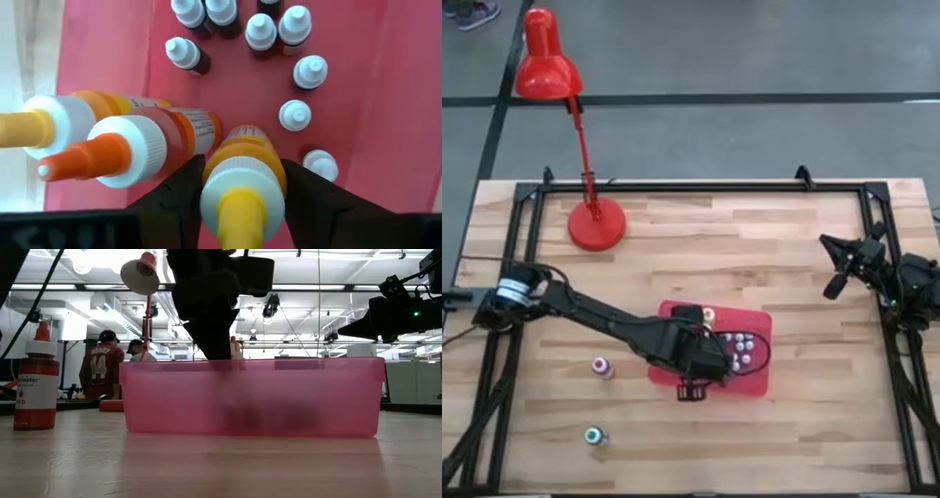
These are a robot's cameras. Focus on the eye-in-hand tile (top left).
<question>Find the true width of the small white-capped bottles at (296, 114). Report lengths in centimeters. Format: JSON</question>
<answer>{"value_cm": 1.8}</answer>
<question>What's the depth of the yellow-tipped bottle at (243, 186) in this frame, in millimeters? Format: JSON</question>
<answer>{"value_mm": 71}</answer>
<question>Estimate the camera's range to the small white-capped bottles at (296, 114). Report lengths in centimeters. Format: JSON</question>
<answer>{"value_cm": 12.3}</answer>
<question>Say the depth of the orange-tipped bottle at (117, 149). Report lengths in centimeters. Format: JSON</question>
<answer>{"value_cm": 7.6}</answer>
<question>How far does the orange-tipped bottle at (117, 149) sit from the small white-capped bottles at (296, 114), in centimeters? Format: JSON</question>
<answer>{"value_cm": 9.1}</answer>
